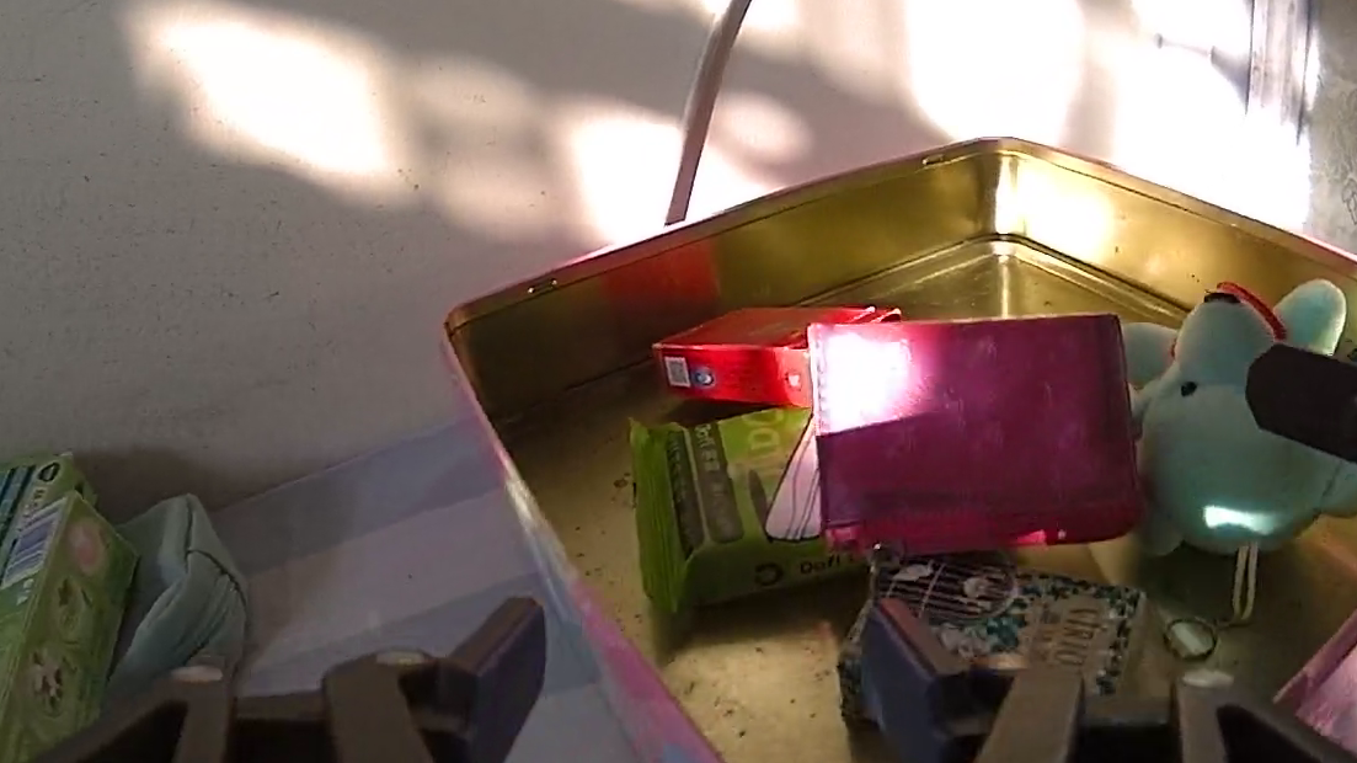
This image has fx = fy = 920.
Relative to the camera, the green packet seen at <705, 483> sits at a depth of 303 mm.
To grasp the magenta wallet, the gripper must open about 68 mm.
Of the magenta wallet and the red box seen at <753, 355>, the one nearer the lens is the magenta wallet.
The direct distance between the magenta wallet seen at <957, 432> and the red box seen at <753, 355> works out to 100 mm.
